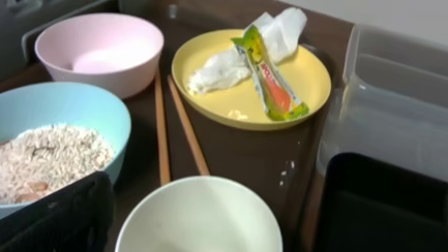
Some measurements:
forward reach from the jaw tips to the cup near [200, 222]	83 millimetres
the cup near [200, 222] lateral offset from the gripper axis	left: 47 millimetres
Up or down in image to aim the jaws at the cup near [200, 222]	down
